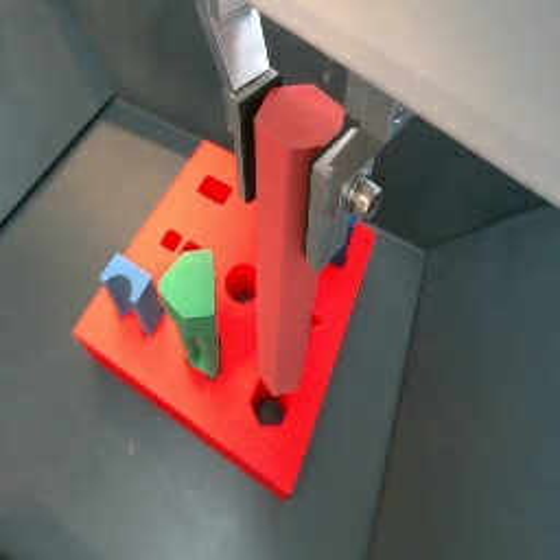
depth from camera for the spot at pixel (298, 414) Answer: 302 mm
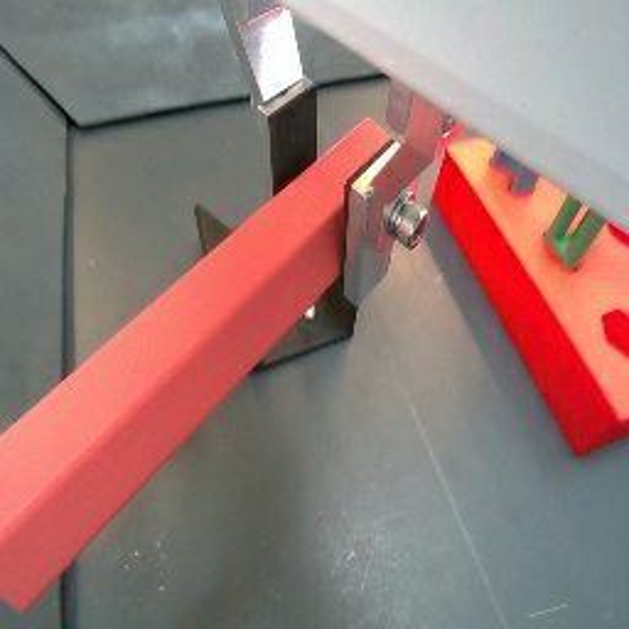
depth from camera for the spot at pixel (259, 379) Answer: 303 mm
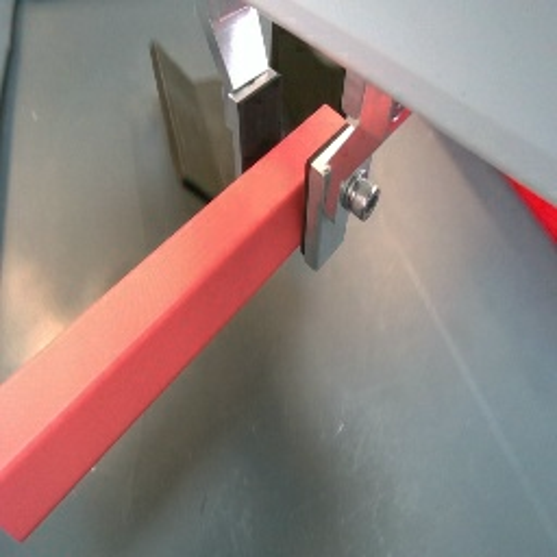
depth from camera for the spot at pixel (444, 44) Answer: 60 mm
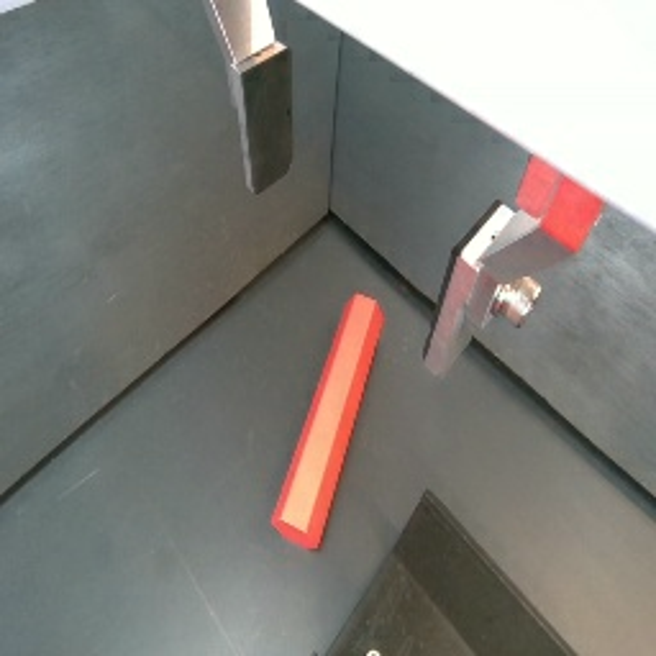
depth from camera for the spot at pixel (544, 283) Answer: 310 mm
